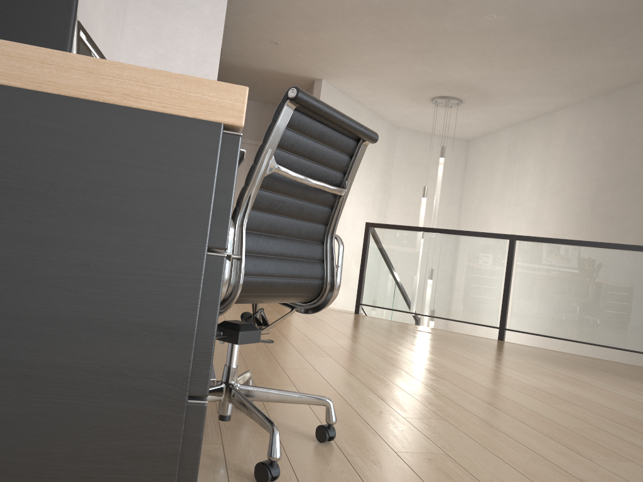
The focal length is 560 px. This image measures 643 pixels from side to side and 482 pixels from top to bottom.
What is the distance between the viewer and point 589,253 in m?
4.90

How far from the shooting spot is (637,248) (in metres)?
4.69

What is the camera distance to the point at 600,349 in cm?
560

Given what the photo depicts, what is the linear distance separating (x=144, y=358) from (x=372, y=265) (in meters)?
5.49

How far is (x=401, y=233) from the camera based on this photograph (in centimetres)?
585

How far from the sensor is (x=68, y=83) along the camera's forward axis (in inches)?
20.9

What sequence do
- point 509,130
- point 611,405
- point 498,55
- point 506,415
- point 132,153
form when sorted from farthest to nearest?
point 509,130 → point 498,55 → point 611,405 → point 506,415 → point 132,153

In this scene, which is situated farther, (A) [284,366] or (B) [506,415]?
(A) [284,366]

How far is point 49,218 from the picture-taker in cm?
53

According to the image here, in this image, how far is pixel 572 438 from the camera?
2170mm

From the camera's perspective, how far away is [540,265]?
5105 mm

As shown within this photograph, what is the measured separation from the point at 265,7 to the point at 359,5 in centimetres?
85

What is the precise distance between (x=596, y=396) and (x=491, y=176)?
541 cm

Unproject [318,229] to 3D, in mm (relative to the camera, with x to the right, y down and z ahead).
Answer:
(-11, -36, 1748)

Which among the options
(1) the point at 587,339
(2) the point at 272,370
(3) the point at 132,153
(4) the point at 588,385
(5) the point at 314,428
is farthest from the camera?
(1) the point at 587,339

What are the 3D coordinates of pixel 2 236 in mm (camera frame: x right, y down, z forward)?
(-297, -4, 519)

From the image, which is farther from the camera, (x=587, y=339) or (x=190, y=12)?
(x=587, y=339)

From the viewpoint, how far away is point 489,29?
481cm

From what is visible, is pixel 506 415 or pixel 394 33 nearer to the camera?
pixel 506 415

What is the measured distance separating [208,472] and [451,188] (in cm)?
796

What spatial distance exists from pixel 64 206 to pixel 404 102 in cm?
711

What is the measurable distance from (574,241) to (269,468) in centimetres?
433

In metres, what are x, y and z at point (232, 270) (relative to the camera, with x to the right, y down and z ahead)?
(-0.22, 0.07, 1.39)
